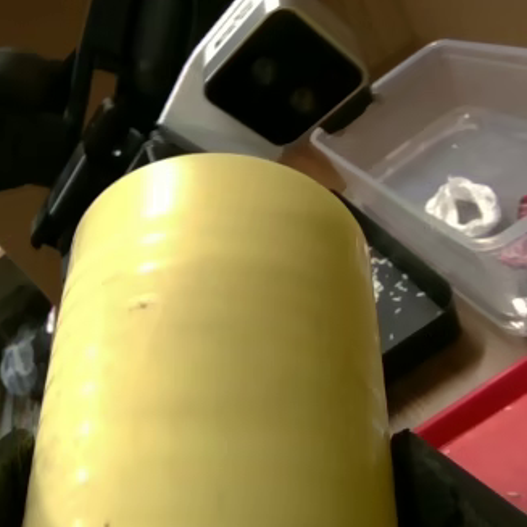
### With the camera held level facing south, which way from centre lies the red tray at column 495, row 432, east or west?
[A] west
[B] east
[A] west

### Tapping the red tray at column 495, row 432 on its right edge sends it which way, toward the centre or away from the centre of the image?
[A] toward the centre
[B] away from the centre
[A] toward the centre

